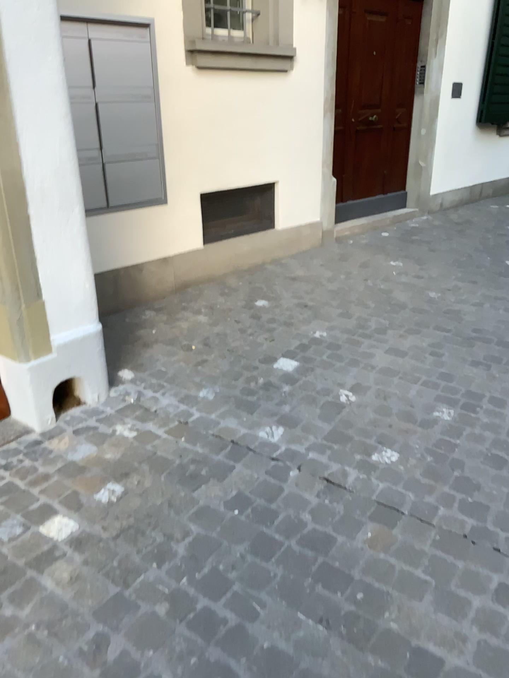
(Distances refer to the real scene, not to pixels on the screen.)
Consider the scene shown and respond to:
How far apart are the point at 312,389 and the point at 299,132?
2482 mm

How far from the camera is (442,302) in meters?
3.66

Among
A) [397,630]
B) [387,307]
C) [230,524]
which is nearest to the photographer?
[397,630]

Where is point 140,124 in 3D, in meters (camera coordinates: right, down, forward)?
(-0.67, -1.23, 3.34)

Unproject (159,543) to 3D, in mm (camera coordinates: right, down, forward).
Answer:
(-293, 658, 1758)

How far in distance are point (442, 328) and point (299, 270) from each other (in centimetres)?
134

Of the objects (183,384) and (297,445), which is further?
(183,384)

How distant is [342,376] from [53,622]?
66.3 inches

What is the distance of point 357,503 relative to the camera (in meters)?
1.92

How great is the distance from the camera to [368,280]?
159 inches

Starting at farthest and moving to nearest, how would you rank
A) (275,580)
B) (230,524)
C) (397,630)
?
1. (230,524)
2. (275,580)
3. (397,630)

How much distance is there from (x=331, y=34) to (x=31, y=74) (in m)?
3.05

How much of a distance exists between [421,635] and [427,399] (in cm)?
124

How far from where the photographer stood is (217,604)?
155 cm

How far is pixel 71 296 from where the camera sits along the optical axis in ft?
7.68

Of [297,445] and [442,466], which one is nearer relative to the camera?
[442,466]

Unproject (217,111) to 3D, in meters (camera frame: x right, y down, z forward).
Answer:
(-0.24, -1.46, 3.73)

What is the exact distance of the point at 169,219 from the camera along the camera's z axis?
365 centimetres

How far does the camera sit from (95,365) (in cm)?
249

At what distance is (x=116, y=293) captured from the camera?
3.49 meters

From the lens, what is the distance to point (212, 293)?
3818 millimetres

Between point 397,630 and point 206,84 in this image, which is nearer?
point 397,630

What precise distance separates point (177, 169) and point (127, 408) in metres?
1.75
